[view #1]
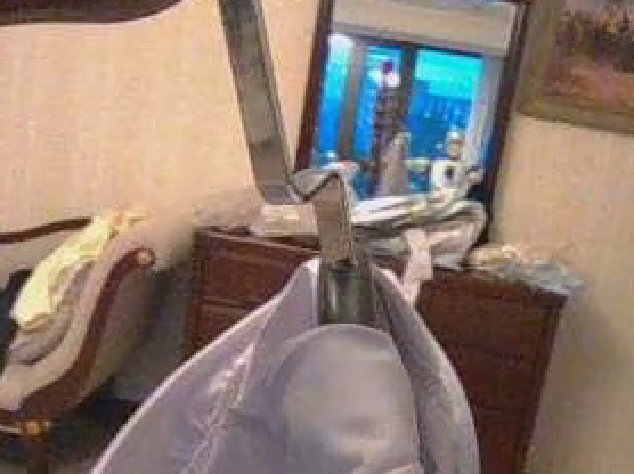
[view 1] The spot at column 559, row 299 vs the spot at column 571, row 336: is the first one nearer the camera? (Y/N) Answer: Y
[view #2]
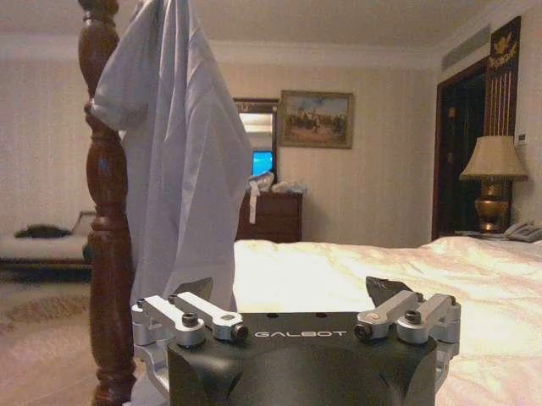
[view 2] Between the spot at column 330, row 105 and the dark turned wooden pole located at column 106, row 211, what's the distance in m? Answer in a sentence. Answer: The distance is about 3.45 m.
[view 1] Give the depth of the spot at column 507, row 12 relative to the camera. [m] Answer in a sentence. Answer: I'd say 3.16 m.
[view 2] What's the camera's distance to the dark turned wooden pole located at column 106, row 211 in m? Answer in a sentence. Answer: The dark turned wooden pole located at column 106, row 211 sits about 0.69 m away.
